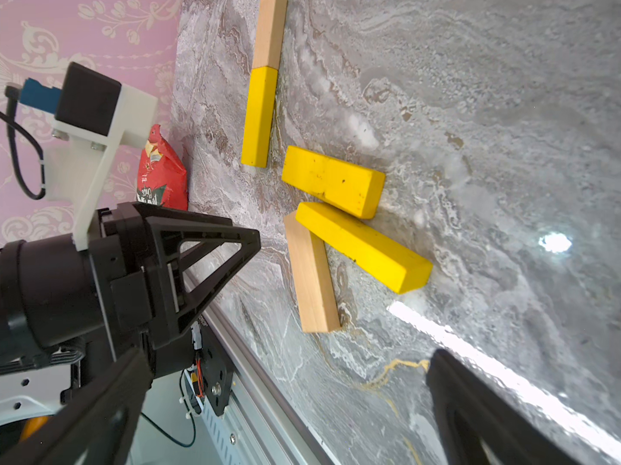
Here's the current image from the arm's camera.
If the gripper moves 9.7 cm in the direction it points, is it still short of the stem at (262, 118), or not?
yes
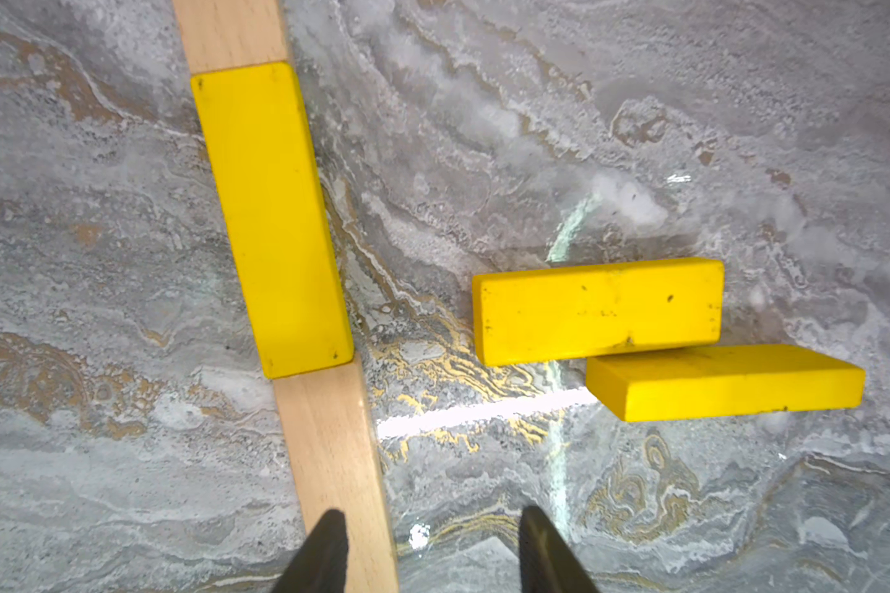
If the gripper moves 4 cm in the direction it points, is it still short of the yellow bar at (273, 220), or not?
yes
